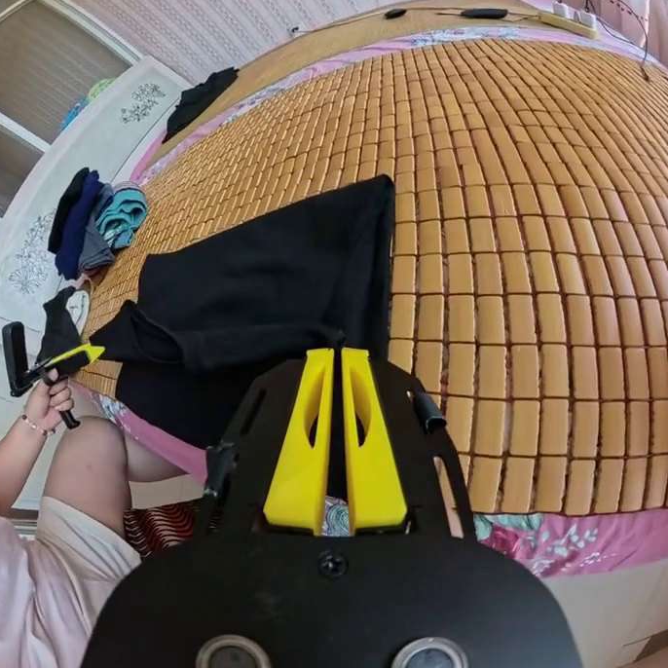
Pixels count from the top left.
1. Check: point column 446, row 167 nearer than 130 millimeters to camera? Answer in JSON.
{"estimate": false}
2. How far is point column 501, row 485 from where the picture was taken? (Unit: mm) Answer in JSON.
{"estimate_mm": 159}
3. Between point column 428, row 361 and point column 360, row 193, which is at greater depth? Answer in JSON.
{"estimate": "point column 360, row 193"}
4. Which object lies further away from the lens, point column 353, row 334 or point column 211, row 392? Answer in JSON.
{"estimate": "point column 211, row 392"}
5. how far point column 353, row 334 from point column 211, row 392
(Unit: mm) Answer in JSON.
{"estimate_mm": 189}
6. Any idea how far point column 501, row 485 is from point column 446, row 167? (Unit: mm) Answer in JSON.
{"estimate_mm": 324}
